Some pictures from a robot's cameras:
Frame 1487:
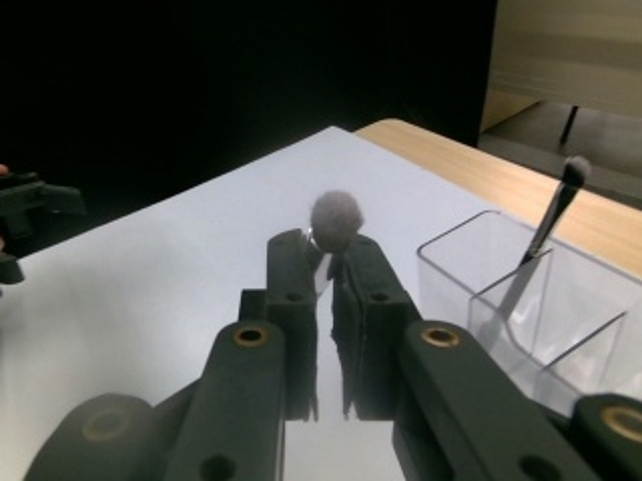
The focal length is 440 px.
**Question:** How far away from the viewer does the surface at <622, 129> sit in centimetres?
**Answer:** 176.9 centimetres.

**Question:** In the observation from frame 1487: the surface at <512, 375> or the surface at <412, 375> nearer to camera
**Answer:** The surface at <412, 375>.

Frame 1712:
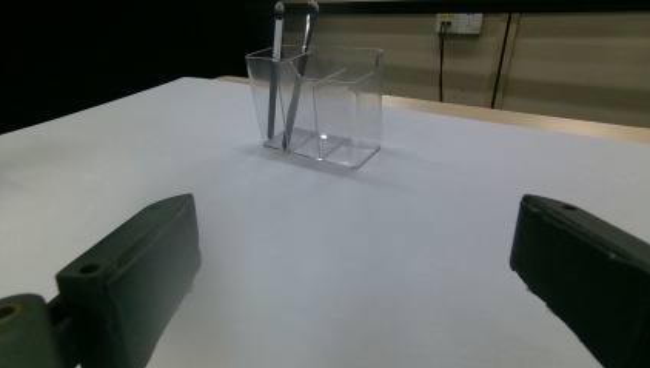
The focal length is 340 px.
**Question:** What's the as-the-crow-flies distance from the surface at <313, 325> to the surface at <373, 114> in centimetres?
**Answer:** 20.6 centimetres.

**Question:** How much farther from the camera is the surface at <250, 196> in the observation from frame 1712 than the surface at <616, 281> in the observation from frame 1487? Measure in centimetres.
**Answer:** 7.7 centimetres.

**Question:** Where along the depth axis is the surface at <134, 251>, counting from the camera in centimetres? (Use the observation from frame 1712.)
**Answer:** 6.5 centimetres.

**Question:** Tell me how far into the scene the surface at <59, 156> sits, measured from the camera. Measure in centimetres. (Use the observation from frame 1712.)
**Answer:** 40.6 centimetres.

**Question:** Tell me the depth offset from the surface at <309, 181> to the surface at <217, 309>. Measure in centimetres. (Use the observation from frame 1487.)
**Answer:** -15.2 centimetres.

